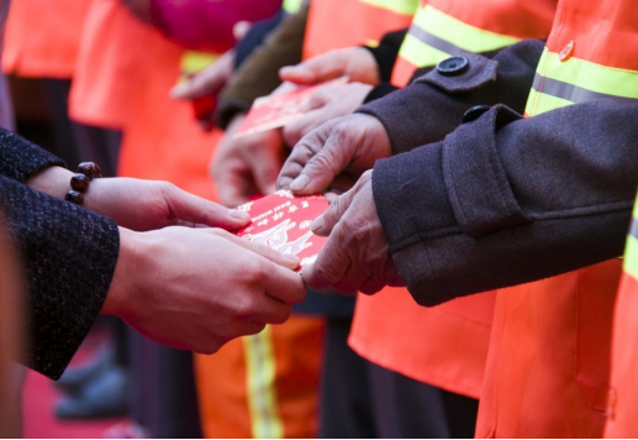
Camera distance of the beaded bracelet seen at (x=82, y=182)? 47.9 inches, roughly.
